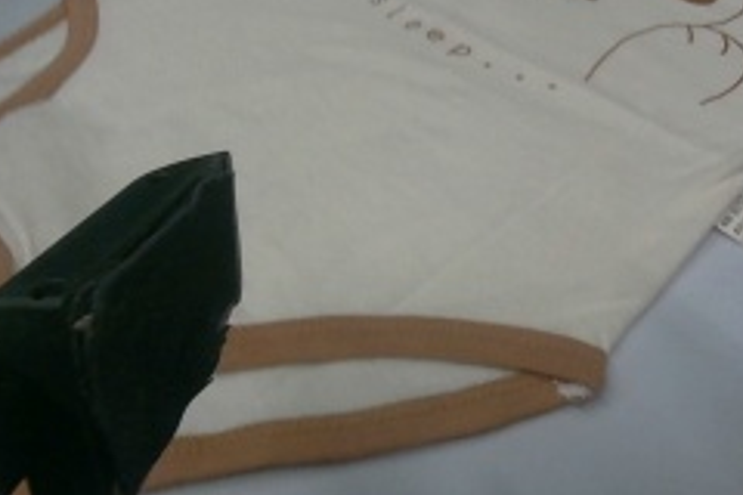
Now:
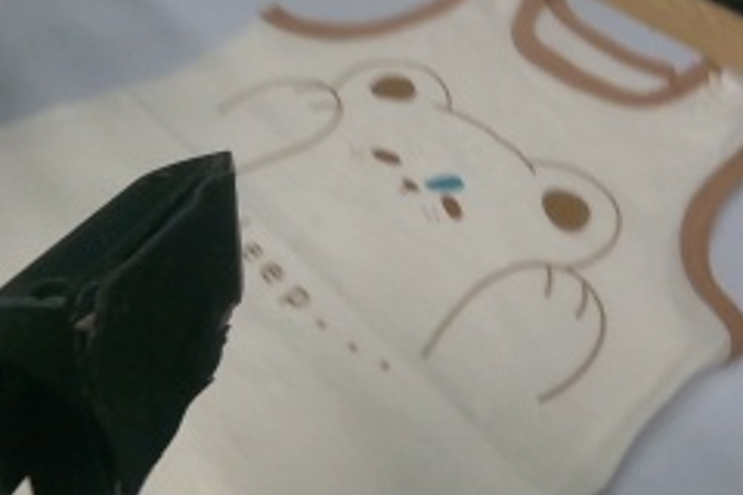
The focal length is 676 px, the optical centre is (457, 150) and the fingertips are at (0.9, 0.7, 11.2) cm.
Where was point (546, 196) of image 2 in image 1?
out of view
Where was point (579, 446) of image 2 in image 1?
out of view
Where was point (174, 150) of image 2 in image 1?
out of view
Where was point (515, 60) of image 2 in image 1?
out of view
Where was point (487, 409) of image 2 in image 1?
[653, 109]
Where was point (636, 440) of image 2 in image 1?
out of view
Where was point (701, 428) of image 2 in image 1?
out of view
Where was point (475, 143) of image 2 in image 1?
out of view
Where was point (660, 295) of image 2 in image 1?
out of view
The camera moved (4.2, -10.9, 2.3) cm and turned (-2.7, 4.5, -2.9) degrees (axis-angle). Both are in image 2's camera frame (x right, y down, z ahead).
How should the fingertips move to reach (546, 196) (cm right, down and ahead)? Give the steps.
Match in image 1: out of view, so can't triangulate
Estimated depth ≈ 29.6 cm
Right of the camera = (x − centre x) × depth / focal length = (546 − 457) × 29.6 / 676 = 3.9 cm
Down from the camera = (y − centre y) × depth / focal length = (196 − 150) × 29.6 / 676 = 2.0 cm
From the fingertips = (right, down, depth) − fingertips = (3.9, 2.0, 29.6) − (0.9, 0.7, 11.2) = (3.0, 1.3, 18.4) cm
If I closed now, would that point be between the fingertips? no
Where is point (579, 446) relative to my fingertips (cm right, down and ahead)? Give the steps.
Match in image 1: out of view, so can't triangulate
Estimated depth ≈ 21.5 cm
Right of the camera = (x − centre x) × depth / focal length = (579 − 457) × 21.5 / 676 = 3.9 cm
Down from the camera = (y − centre y) × depth / focal length = (446 − 150) × 21.5 / 676 = 9.4 cm
From the fingertips = (right, down, depth) − fingertips = (3.9, 9.4, 21.5) − (0.9, 0.7, 11.2) = (3.0, 8.7, 10.3) cm
If I closed now, would that point be between the fingertips? no
